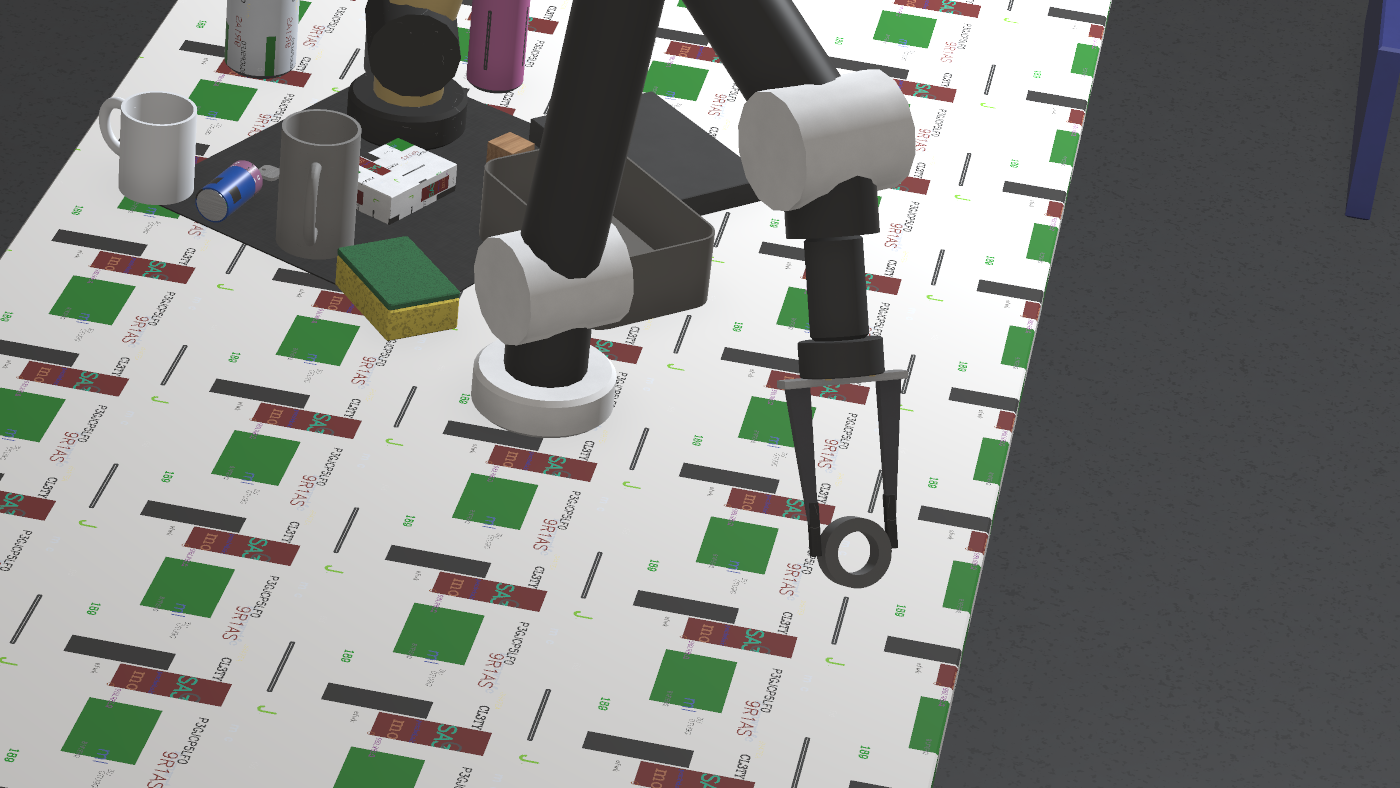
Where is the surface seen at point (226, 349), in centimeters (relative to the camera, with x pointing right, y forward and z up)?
(-38.9, 350.7, 3.7)

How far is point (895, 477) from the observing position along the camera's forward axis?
3.133 meters

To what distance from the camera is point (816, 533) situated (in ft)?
10.224

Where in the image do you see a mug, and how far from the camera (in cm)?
(318, 183), 358.4 cm

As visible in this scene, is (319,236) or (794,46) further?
(319,236)

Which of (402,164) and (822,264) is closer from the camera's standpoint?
(822,264)

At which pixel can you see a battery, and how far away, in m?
(228, 191), 3.675 m

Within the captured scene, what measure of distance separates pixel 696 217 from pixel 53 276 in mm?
546

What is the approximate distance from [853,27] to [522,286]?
0.875m

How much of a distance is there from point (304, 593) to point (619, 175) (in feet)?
1.369

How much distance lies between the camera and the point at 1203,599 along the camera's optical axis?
4.838 meters

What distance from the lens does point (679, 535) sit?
3332mm

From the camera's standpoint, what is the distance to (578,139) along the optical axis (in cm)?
329.4

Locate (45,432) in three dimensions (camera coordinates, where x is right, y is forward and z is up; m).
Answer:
(-0.517, 3.369, -0.030)

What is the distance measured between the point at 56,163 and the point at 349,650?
95.13 inches

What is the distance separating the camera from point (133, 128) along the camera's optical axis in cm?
367.0

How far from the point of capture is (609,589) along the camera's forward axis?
3.257 metres

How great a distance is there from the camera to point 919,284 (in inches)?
146.42

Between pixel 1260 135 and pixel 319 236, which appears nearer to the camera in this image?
pixel 319 236
